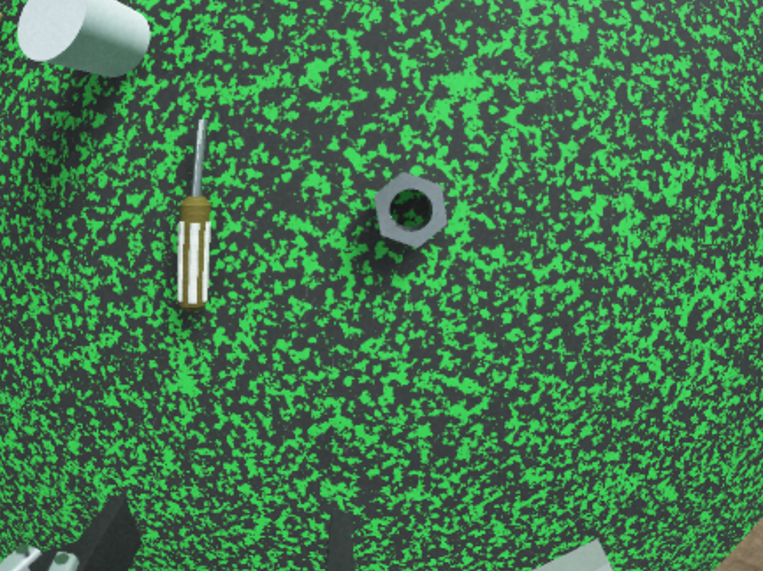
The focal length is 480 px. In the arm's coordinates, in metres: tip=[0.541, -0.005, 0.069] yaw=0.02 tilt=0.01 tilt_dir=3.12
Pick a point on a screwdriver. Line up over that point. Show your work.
Screwdriver: at (194, 238)
Going straight down, the gripper lands at: (276, 400)
Offset right in the image ≈ -0.026 m
Offset up in the image ≈ 0.079 m
Image right, in the arm's axes = (cos(yaw), sin(yaw)) = (cos(0.02), sin(0.02)) = (1.000, 0.020)
Image up, in the arm's axes = (-sin(yaw), cos(yaw)) = (-0.020, 1.000)
Move = offset right × image right + offset up × image up = -0.026 × (1.000, 0.020) + 0.079 × (-0.020, 1.000) = (-0.028, 0.078) m
New position = tip + move = (0.541, -0.005) + (-0.028, 0.078) = (0.513, 0.073) m
Length of the move = √((-0.028)² + 0.078²) = 0.083 m
Lined up to begin with (within 0.02 m)? 0.083 ≥ 0.02, so no
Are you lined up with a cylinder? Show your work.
Cylinder: at (81, 28)
Going straight down, the gripper lands at: (276, 400)
Offset right in the image ≈ -0.053 m
Offset up in the image ≈ 0.160 m
Image right, in the arm's axes = (cos(yaw), sin(yaw)) = (cos(0.02), sin(0.02)) = (1.000, 0.020)
Image up, in the arm's axes = (-sin(yaw), cos(yaw)) = (-0.020, 1.000)
Move = offset right × image right + offset up × image up = -0.053 × (1.000, 0.020) + 0.160 × (-0.020, 1.000) = (-0.056, 0.159) m
New position = tip + move = (0.541, -0.005) + (-0.056, 0.159) = (0.485, 0.154) m
Length of the move = √((-0.056)² + 0.159²) = 0.169 m
Lined up (within 0.02 m)? 0.169 ≥ 0.02, so no
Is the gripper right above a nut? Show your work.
Nut: at (419, 232)
Going straight down, the gripper lands at: (276, 400)
Offset right in the image ≈ 0.063 m
Offset up in the image ≈ 0.080 m
Image right, in the arm's axes = (cos(yaw), sin(yaw)) = (cos(0.02), sin(0.02)) = (1.000, 0.020)
Image up, in the arm's axes = (-sin(yaw), cos(yaw)) = (-0.020, 1.000)
Move = offset right × image right + offset up × image up = 0.063 × (1.000, 0.020) + 0.080 × (-0.020, 1.000) = (0.061, 0.081) m
New position = tip + move = (0.541, -0.005) + (0.061, 0.081) = (0.602, 0.076) m
Length of the move = √(0.061² + 0.081²) = 0.101 m
Lined up (within 0.02 m)? 0.101 ≥ 0.02, so no
